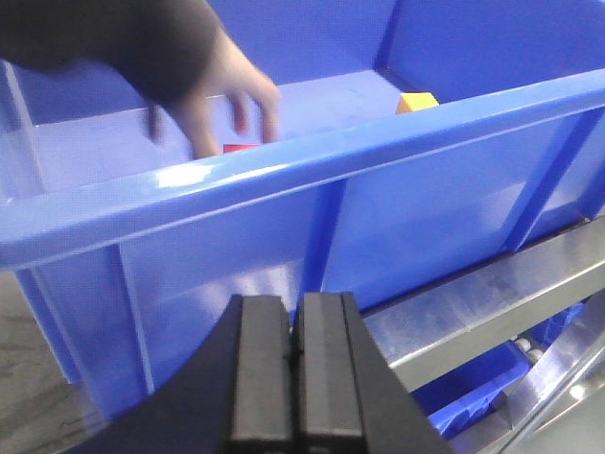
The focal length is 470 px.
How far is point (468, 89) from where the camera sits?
1.723 ft

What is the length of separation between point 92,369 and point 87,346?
19mm

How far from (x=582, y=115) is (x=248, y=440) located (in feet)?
1.030

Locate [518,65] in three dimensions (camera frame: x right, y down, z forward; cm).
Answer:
(21.1, -15.8, 46.6)

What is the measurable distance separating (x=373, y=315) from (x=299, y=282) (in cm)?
8.6

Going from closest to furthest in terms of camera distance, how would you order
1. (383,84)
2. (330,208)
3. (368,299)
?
(330,208) < (368,299) < (383,84)

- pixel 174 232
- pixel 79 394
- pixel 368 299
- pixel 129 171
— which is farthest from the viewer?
pixel 129 171

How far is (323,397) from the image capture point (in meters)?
0.082

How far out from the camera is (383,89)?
23.33 inches

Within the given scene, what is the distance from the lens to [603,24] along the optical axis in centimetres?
39.1

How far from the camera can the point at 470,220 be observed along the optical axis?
0.324 m

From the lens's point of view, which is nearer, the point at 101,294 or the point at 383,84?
the point at 101,294

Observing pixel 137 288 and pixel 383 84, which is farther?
pixel 383 84

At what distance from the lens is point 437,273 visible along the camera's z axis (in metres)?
0.359

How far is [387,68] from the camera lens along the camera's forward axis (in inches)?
24.61

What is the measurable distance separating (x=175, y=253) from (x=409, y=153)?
0.113m

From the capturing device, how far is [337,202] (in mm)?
231

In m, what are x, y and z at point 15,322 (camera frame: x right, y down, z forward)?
(-0.184, 0.061, 0.304)

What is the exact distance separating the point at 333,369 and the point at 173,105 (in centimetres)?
25.9

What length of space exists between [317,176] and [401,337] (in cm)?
16.7

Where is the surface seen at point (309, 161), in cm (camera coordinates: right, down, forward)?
(0.3, -2.6, 18.6)

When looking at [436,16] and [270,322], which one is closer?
[270,322]

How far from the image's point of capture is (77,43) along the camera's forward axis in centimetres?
22.7
